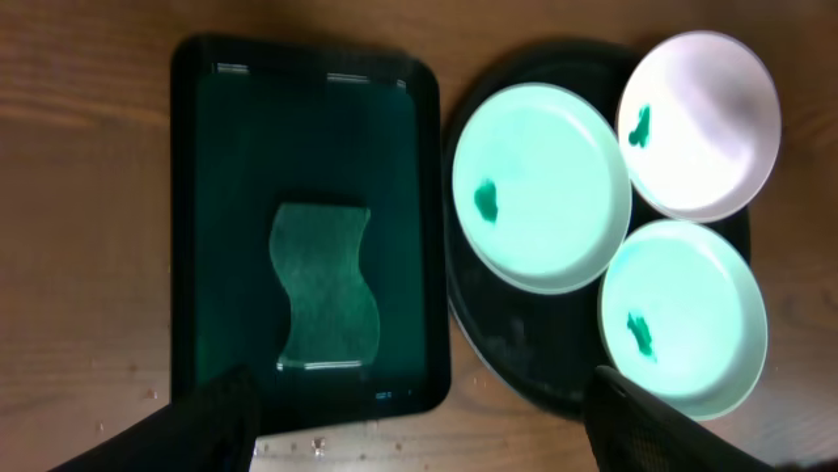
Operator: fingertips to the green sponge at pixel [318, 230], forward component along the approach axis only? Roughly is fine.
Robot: Along where the gripper points, the separation between its tips and the green sponge at pixel [318, 230] is 20 cm.
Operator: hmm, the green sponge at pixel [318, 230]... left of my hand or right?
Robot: Measured against the claw, the green sponge at pixel [318, 230] lies left.
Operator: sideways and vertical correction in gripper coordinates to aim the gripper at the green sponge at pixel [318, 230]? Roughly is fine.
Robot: The sideways and vertical offset from the gripper's axis to the green sponge at pixel [318, 230] is 7 cm left and 6 cm down.
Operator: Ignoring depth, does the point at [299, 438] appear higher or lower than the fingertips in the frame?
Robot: The point at [299, 438] is lower in the frame.
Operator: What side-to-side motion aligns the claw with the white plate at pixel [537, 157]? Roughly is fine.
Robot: With respect to the gripper tips, the lateral displacement of the white plate at pixel [537, 157] is 11 cm right.
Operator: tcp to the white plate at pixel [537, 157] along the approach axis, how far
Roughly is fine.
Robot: Looking down the gripper's axis, the fingertips are behind the white plate at pixel [537, 157] by 31 cm.
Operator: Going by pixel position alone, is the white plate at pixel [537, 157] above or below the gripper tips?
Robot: In the photo, the white plate at pixel [537, 157] is above the gripper tips.
